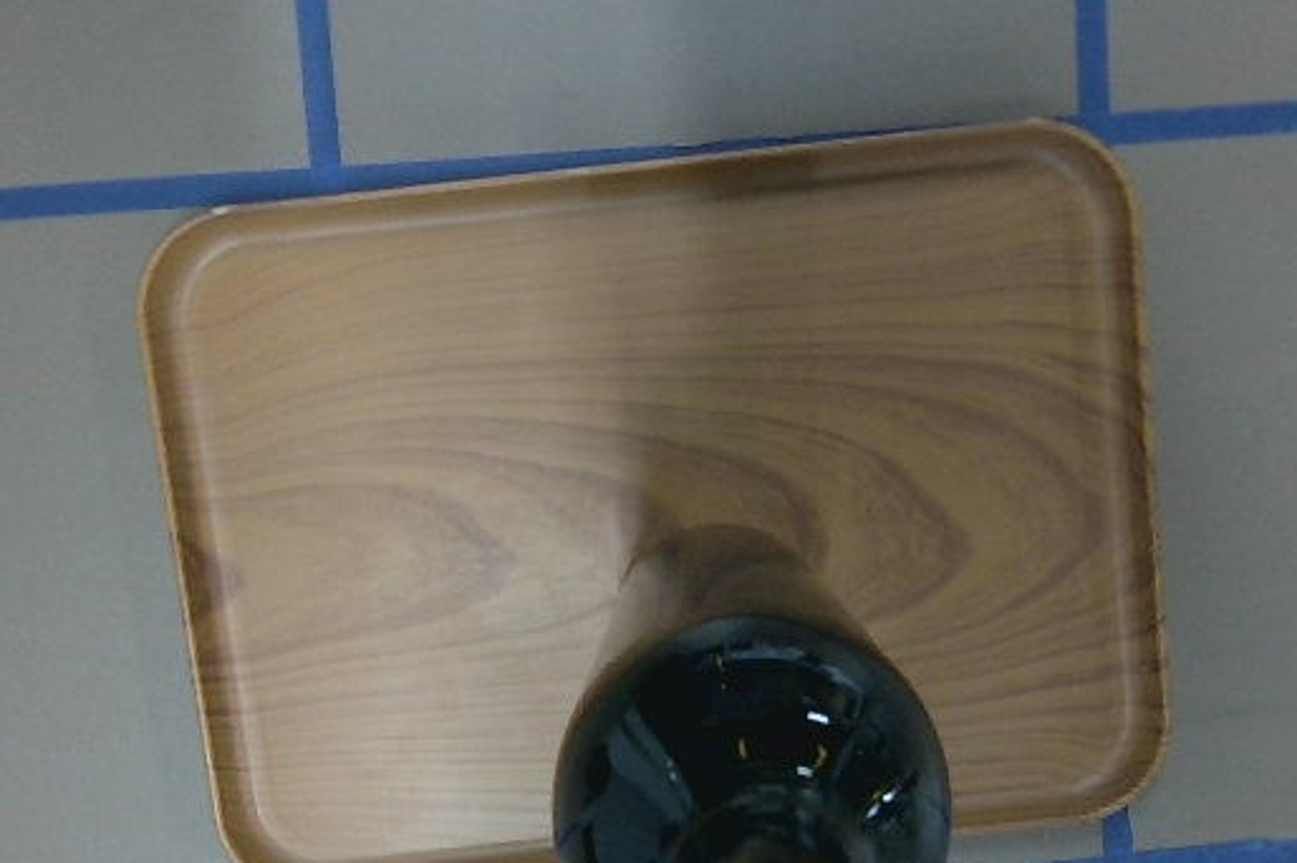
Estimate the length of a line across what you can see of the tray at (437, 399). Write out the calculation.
Real size ≈ 31.4 cm
Edge pixels: (181, 563), (1147, 460)
Size in pixels = √((1147 - 181)² + (563 - 460)²) = 971 px
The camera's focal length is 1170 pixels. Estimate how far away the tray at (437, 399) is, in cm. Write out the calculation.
Depth = focal length × real size / size in pixels = 1170 × 31.4 / 971 = 37.8 cm
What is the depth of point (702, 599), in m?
0.247
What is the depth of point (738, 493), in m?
0.377
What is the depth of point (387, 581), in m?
0.380
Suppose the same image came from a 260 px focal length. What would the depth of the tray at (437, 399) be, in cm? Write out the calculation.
Depth = focal length × real size / size in pixels = 260 × 31.4 / 971 = 8.4 cm
